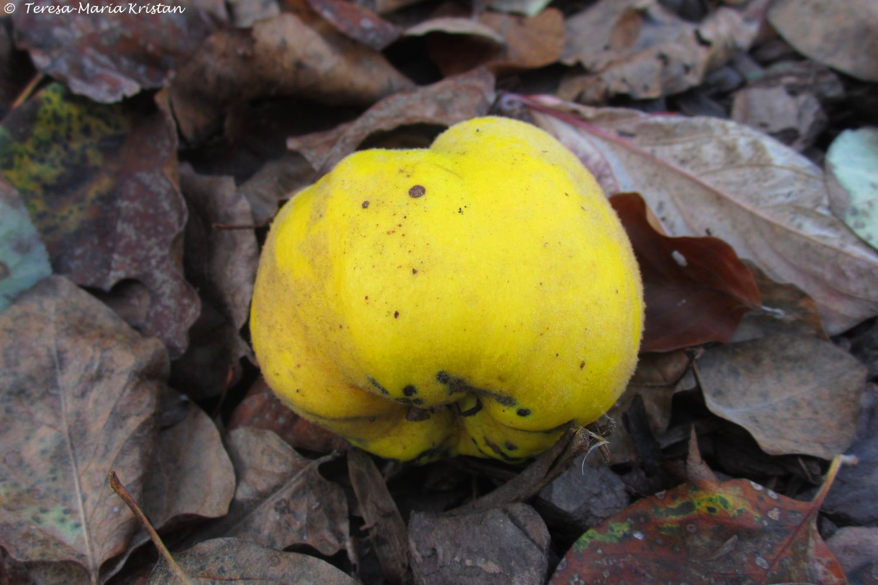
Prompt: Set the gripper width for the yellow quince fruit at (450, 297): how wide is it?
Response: 7.9 cm

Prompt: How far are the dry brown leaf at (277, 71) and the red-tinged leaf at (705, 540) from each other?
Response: 17.9 cm

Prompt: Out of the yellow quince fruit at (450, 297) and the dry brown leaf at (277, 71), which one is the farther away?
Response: the dry brown leaf

